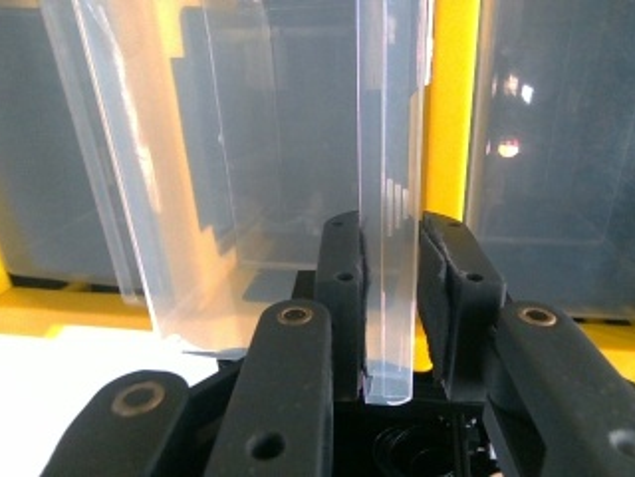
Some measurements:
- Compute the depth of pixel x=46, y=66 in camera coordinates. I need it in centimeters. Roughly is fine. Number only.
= 15
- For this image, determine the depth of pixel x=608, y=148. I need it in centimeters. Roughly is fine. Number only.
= 12
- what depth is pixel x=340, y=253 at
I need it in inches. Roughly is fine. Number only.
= 3
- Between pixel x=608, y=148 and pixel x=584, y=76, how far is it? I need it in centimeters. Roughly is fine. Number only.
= 2
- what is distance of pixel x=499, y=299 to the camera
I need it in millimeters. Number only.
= 73
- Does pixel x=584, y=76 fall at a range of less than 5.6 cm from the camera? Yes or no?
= no
